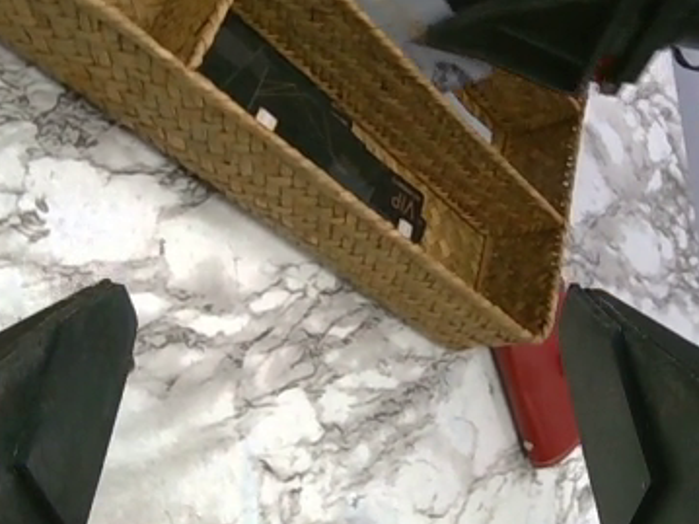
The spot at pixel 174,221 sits 33.1 cm from the camera.
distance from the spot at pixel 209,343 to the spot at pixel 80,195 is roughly 8.4 cm
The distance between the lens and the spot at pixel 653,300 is 67.3 cm.
